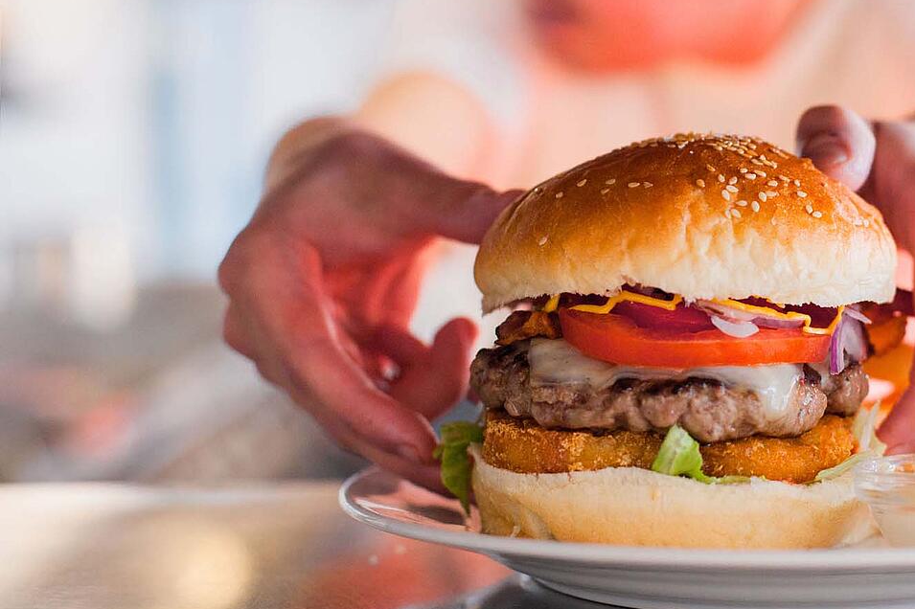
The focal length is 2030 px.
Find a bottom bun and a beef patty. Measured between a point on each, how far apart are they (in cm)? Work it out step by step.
Bottom bun: at (667, 508), depth ≈ 57.0 cm
Beef patty: at (661, 401), depth ≈ 58.0 cm
Offset across the image ≈ 3.0 cm
Depth offset = 58.0 - 57.0 = 1.0 cm
Straight-line distance = sqrt(offset across the image^2 + depth offset^2) = sqrt(3.0^2 + 1.0^2) = 3.2 cm
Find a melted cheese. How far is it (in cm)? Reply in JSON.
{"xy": [605, 374], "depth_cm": 59.6}
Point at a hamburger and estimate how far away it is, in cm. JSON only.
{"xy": [674, 352], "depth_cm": 58.5}
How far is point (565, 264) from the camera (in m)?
0.593
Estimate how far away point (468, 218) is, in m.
0.690
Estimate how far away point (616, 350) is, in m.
0.590
